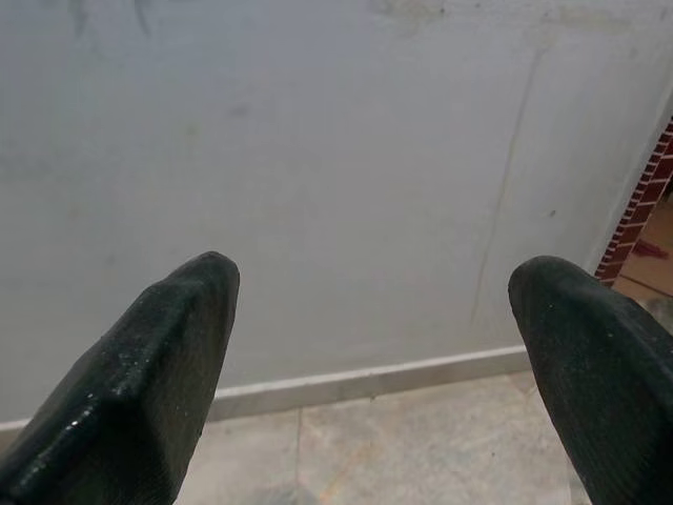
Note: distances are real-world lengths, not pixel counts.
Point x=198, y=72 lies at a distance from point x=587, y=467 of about 63 cm.
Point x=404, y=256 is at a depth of 84 cm.
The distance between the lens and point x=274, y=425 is 96 cm.
